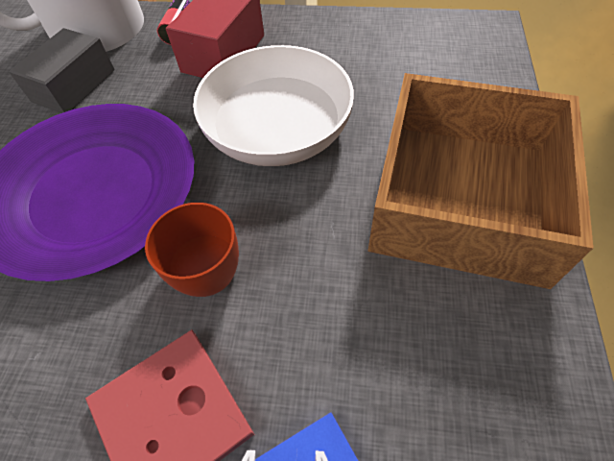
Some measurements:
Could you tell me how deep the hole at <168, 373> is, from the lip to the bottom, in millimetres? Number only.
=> 5
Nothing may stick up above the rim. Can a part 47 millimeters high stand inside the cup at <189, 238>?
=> No.
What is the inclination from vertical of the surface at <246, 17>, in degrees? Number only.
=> 0
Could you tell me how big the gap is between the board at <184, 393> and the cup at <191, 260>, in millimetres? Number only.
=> 19
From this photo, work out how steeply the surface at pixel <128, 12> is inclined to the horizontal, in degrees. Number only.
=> 90
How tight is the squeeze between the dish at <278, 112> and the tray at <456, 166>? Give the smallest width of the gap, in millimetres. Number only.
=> 31
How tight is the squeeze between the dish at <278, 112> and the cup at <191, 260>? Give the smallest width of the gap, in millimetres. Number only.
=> 49
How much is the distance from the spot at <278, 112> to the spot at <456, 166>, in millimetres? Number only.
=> 136
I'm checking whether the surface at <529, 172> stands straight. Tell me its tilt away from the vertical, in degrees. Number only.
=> 90
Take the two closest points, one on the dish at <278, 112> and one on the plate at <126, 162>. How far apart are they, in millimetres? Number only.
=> 12
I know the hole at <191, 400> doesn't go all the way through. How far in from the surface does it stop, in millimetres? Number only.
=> 5
